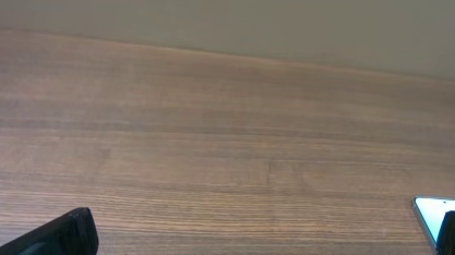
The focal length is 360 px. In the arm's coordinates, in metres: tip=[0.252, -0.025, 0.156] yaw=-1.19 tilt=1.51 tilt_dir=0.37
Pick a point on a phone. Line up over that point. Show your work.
Phone: pixel (431, 206)
Where the gripper would land: below the picture
Offset right in the picture ≈ 0.190 m
Offset up in the picture ≈ 0.193 m
Picture right, in the arm's axes = (cos(yaw), sin(yaw)) = (cos(-1.19), sin(-1.19)) = (0.372, -0.928)
Picture up, in the arm's axes = (-sin(yaw), cos(yaw)) = (0.928, 0.372)
Move = offset right × picture right + offset up × picture up = 0.190 × (0.372, -0.928) + 0.193 × (0.928, 0.372) = (0.250, -0.105) m
Goal = tip + move = (0.252, -0.025) + (0.250, -0.105) = (0.502, -0.130) m
Distance to move = √(0.250² + (-0.105)²) = 0.271 m
Lined up before the move (within 0.02 m)? 0.271 ≥ 0.02, so no
